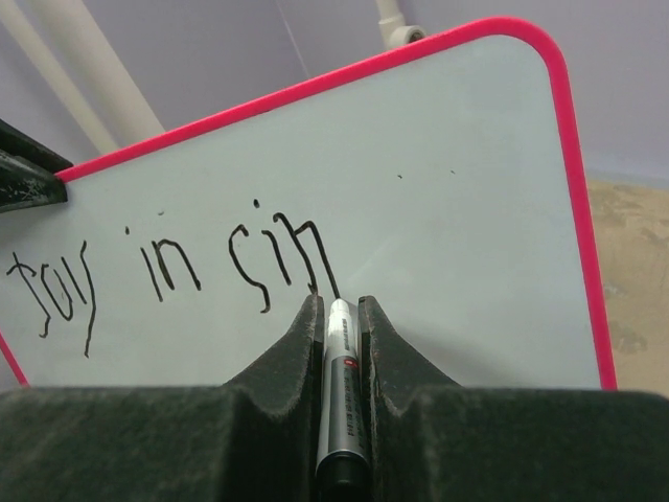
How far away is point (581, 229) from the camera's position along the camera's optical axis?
0.16 meters

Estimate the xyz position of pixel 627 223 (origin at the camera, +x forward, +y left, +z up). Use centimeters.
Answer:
(42.4, -28.1, 2.7)

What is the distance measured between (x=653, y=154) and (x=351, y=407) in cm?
51.5

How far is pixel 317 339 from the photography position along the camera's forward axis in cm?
12.2

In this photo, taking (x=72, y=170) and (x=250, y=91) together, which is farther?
(x=250, y=91)

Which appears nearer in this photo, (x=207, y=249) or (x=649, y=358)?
(x=207, y=249)

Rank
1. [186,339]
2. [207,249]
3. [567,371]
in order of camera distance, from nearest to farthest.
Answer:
[567,371] < [207,249] < [186,339]

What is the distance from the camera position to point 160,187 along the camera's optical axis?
0.718ft

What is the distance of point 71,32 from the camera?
58.6 cm

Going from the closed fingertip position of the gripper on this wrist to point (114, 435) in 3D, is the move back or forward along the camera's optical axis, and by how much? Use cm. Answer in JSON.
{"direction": "back", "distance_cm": 11.5}

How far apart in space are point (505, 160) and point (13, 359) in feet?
1.03

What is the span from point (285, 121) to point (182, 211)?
0.07m

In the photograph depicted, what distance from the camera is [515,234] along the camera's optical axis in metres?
0.17

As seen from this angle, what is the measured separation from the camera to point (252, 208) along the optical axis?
0.21 meters

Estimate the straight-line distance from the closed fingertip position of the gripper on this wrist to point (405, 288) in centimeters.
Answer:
5.4

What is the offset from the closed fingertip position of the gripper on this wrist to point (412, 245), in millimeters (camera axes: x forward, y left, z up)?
(38, -29, 31)

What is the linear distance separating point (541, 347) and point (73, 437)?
18.3 cm

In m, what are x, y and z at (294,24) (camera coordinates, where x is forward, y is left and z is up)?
(0.756, 0.066, 0.375)

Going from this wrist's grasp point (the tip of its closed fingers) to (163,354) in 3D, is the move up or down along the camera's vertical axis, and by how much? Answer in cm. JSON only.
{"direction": "down", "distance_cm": 2.8}

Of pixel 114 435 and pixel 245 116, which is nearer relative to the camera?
pixel 114 435

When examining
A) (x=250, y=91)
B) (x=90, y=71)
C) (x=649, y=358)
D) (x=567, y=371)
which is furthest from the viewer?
(x=250, y=91)

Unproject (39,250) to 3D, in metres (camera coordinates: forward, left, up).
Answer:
(0.257, 0.165, 0.000)

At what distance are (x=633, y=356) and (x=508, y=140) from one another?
25.8 cm

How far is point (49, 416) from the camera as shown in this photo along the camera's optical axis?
0.110ft

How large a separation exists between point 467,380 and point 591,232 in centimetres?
7.9

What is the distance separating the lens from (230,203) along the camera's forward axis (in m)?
0.21

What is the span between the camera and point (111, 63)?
62.2cm
